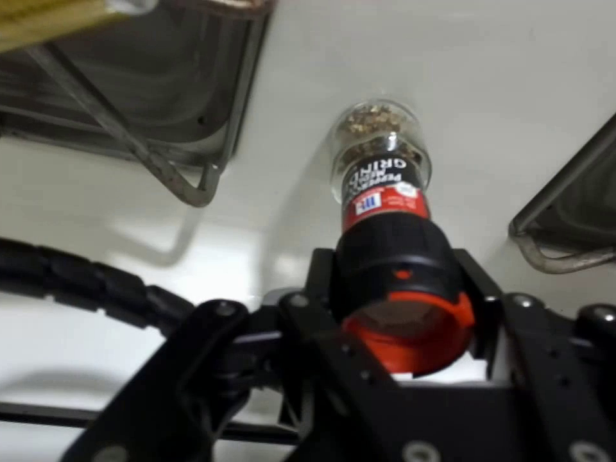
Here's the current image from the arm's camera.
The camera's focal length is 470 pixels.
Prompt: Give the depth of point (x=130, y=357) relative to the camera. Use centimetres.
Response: Approximately 35.5 cm.

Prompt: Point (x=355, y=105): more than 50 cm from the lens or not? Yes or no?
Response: no

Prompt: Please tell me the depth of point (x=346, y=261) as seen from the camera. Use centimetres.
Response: About 15.2 cm.

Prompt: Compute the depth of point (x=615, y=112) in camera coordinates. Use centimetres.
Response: About 22.6 cm.

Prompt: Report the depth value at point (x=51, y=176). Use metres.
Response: Roughly 0.250 m.

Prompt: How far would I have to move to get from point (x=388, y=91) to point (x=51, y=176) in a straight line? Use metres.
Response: That's roughly 0.180 m.

